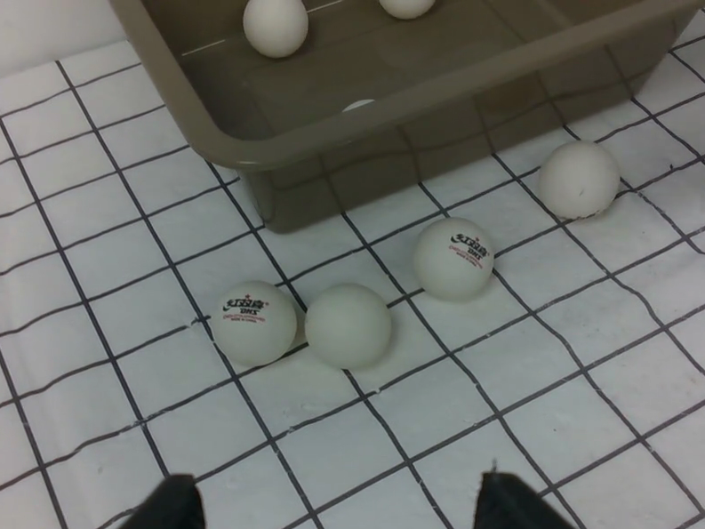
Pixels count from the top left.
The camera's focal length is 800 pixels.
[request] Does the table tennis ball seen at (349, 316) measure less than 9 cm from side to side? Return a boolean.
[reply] true
